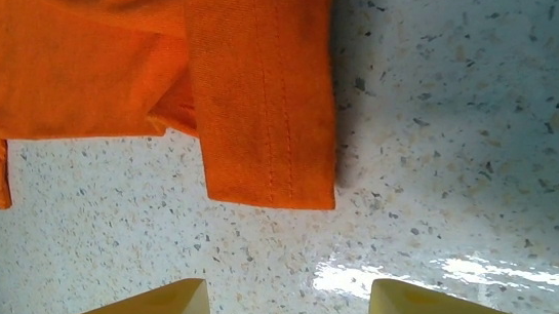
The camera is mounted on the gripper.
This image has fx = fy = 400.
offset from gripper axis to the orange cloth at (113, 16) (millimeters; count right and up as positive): (-68, 50)
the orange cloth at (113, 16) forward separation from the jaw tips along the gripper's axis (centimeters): 9.3
